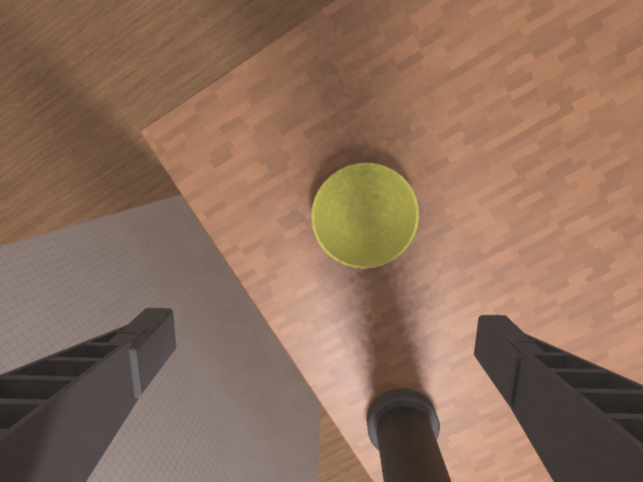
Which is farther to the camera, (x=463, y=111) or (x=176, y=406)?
(x=176, y=406)

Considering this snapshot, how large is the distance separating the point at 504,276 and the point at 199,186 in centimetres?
36.6

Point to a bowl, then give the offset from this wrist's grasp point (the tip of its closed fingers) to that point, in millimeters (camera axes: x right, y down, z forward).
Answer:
(365,215), offset (48, -61, 295)

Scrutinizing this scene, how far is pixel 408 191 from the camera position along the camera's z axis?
40.3 cm

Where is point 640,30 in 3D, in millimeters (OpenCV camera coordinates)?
(319, -211, 382)

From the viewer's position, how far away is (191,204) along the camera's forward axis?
436 millimetres

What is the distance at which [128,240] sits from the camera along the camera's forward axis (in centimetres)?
89.4

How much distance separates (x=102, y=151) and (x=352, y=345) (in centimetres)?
128.0

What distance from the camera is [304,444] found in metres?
1.18

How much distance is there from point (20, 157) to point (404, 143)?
4.982ft

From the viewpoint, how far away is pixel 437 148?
0.41 meters

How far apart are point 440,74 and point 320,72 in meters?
0.12

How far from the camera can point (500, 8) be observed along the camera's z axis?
38.1cm

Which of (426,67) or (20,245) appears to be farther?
(20,245)

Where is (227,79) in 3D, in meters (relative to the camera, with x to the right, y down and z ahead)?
(-0.099, -0.171, 0.404)

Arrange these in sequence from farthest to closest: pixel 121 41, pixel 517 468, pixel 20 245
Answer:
pixel 121 41 → pixel 20 245 → pixel 517 468

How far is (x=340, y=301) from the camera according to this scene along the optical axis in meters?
0.46

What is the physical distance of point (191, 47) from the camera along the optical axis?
1267mm
